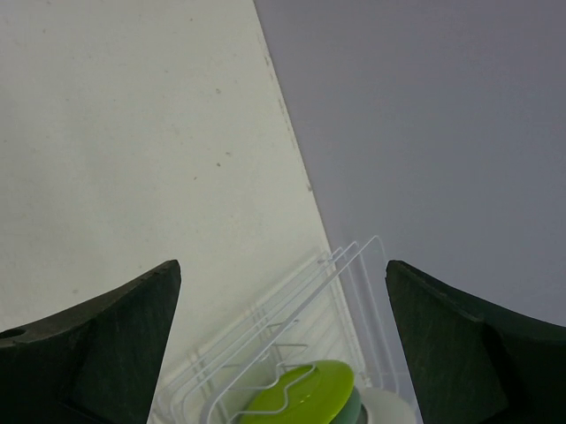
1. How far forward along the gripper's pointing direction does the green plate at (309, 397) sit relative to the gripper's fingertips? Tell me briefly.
16 millimeters ahead.
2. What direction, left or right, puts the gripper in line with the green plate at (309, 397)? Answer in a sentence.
I'm going with right.
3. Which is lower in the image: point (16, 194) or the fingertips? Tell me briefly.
The fingertips are lower in the image.
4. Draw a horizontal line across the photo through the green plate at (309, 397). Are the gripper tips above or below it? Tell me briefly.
The gripper tips appear above the green plate at (309, 397) in the photo.
